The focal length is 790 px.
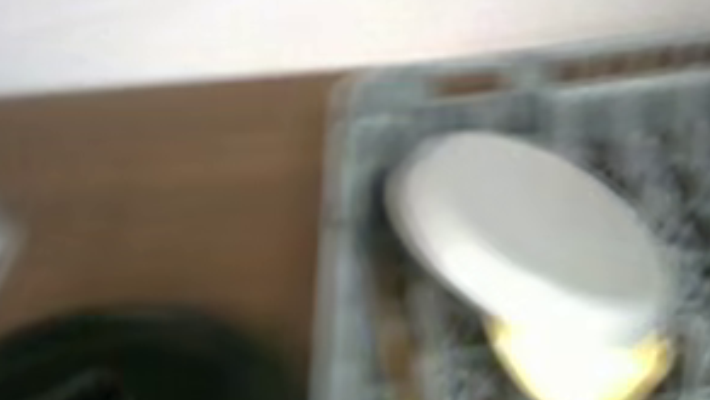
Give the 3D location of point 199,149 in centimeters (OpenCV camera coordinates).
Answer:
(-14.1, -4.9, 78.0)

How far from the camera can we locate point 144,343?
622 millimetres

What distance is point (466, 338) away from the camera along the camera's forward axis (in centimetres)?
54.8

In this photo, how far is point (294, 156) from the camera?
2.441 ft

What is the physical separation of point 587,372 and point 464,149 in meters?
0.15

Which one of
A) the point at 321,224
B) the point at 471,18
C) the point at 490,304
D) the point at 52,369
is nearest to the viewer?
the point at 490,304

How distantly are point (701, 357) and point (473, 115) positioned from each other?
269 mm

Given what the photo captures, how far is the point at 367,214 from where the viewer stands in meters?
0.60

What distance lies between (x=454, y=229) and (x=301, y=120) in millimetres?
386

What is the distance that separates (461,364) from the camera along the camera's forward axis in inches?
20.97

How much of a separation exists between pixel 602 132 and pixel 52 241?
1.568 ft

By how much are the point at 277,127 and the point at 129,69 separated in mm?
188

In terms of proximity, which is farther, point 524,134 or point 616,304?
point 524,134

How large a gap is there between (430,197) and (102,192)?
42.1 cm

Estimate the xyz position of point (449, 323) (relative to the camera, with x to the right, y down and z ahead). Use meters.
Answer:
(0.068, 0.087, 0.560)

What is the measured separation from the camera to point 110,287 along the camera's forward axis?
679mm

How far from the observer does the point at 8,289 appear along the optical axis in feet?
2.30

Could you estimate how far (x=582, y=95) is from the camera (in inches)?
24.56

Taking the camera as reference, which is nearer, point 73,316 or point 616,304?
point 616,304

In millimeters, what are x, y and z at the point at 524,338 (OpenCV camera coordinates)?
(91, 74, 417)

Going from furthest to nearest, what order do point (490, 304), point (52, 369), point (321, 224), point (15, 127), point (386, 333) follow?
1. point (15, 127)
2. point (321, 224)
3. point (52, 369)
4. point (386, 333)
5. point (490, 304)

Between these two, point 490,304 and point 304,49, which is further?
point 304,49

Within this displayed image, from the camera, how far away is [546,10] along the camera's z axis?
28.90 inches
